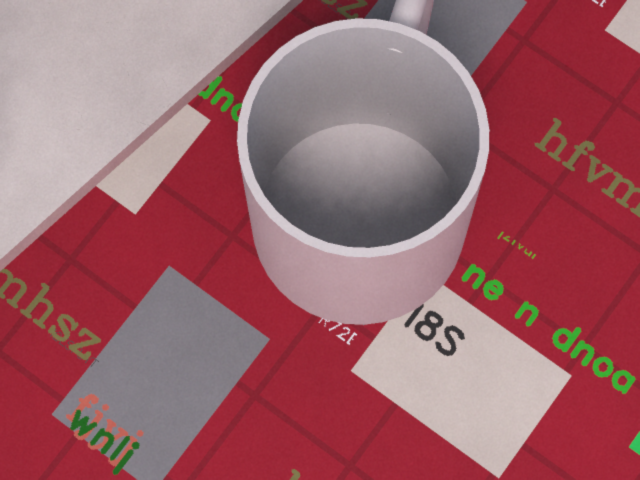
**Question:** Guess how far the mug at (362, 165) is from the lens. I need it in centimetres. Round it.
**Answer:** Approx. 60 centimetres.

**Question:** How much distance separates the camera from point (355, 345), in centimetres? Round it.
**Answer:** Approx. 58 centimetres.

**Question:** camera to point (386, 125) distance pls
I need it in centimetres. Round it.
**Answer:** Approx. 60 centimetres.

